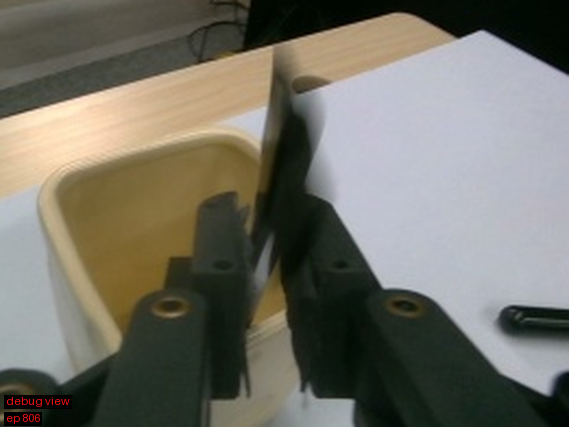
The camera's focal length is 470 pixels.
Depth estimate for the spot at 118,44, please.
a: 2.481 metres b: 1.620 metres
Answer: b
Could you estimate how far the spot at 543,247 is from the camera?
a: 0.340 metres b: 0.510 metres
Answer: a
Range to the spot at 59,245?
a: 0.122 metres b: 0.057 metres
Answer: a
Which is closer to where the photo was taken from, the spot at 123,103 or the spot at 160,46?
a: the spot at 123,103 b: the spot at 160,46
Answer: a
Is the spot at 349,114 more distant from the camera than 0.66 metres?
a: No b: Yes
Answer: a
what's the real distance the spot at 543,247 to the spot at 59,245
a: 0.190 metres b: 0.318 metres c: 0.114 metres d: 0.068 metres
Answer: b
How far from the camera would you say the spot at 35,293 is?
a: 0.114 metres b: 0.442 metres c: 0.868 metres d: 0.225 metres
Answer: d
